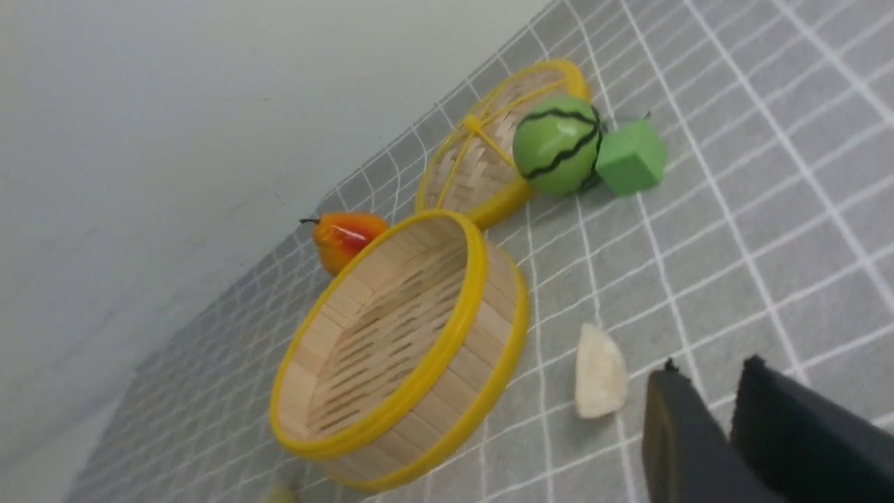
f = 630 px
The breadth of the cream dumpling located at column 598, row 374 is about 0.03m.
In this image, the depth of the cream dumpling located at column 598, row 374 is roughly 0.37m.
